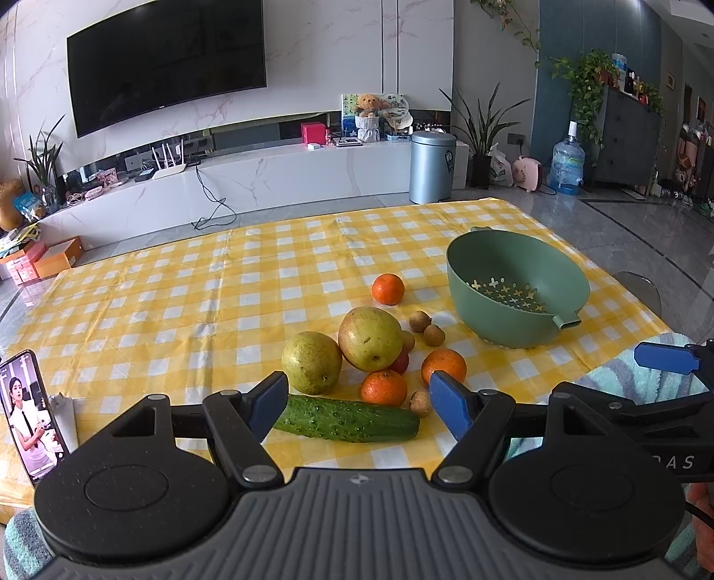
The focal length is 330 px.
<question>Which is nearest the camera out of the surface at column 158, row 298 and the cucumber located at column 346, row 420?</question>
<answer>In the comparison between the surface at column 158, row 298 and the cucumber located at column 346, row 420, the closer to the camera is the cucumber located at column 346, row 420.</answer>
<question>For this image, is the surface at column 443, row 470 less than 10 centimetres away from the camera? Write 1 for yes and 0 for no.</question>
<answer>1</answer>
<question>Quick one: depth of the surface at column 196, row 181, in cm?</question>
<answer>From the lens, the surface at column 196, row 181 is about 159.0 centimetres away.</answer>
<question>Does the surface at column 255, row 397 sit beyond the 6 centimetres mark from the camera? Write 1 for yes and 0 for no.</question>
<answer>1</answer>
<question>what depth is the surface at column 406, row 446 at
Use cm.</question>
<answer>The distance between the lens and the surface at column 406, row 446 is 29.0 centimetres.</answer>
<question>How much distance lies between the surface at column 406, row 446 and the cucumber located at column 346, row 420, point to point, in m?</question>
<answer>The segment joining the surface at column 406, row 446 and the cucumber located at column 346, row 420 has a length of 0.066 metres.</answer>
